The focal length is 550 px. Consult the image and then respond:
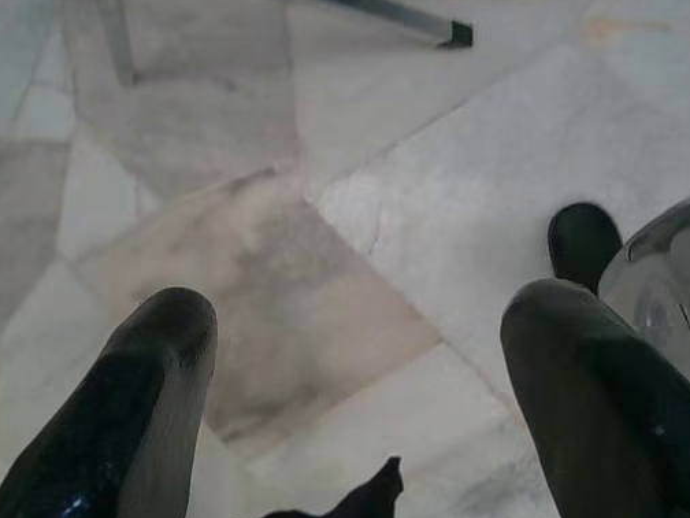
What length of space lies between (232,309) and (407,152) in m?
0.282

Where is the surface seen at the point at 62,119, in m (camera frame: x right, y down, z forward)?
(-0.381, -0.187, 0.731)

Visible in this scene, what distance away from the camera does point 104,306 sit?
0.726m

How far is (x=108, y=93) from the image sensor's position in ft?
2.311

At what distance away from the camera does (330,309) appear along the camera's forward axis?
65.1 cm

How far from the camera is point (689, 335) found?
0.817 ft

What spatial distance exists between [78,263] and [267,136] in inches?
12.63

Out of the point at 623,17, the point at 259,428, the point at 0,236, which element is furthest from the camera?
the point at 0,236

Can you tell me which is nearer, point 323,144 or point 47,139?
point 323,144

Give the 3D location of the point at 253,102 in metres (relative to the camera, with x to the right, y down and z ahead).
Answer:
(-0.108, -0.185, 0.656)

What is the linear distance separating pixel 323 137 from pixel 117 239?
306 millimetres

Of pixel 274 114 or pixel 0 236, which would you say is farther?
pixel 0 236

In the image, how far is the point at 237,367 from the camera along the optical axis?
0.682m

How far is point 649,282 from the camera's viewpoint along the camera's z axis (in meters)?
0.284

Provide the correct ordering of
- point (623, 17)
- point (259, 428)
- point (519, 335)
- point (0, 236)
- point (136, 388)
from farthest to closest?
point (0, 236)
point (259, 428)
point (623, 17)
point (519, 335)
point (136, 388)

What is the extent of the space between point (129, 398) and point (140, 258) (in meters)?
0.687

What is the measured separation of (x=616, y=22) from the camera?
22.72 inches

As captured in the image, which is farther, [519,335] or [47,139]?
[47,139]

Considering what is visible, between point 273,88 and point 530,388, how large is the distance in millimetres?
610

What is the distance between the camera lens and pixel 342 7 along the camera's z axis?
48.9 centimetres

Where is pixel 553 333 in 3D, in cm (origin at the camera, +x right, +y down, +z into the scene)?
(3.2, 1.1, 8.5)

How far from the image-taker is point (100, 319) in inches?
28.74

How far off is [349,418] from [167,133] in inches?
16.38
